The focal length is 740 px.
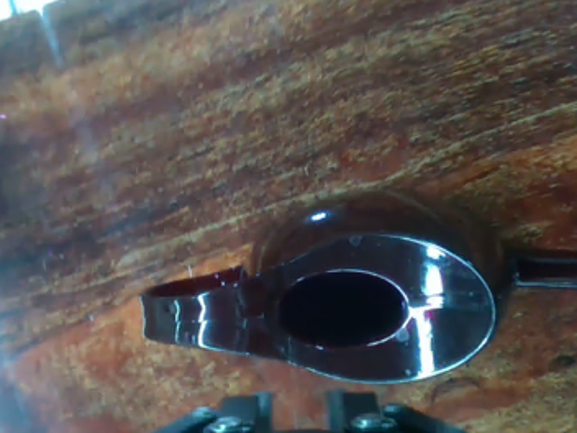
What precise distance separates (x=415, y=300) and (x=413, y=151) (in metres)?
0.165

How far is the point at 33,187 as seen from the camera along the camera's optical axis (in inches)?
19.90

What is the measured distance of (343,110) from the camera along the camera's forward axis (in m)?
0.491

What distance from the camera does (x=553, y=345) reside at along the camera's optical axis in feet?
1.605

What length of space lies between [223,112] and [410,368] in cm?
22.5

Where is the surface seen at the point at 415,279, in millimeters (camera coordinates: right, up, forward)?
(60, -30, 347)

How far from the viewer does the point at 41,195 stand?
50.5cm

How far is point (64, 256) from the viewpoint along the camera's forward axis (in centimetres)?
50.6

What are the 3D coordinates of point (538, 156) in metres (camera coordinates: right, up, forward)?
(0.165, 0.040, 0.485)

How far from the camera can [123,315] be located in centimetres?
50.5

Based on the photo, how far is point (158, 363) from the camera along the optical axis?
50.5cm

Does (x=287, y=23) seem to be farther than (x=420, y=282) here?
Yes

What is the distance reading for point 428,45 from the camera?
1.592 feet

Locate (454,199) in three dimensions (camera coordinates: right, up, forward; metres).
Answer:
(0.111, 0.011, 0.489)

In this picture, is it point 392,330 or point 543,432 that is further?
point 543,432

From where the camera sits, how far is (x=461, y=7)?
48.4 centimetres

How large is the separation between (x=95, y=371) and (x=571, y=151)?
0.350m

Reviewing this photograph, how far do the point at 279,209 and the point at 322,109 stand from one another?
0.073 meters

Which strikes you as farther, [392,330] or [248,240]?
[248,240]

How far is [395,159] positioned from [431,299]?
16.4cm

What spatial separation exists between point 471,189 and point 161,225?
0.209 metres
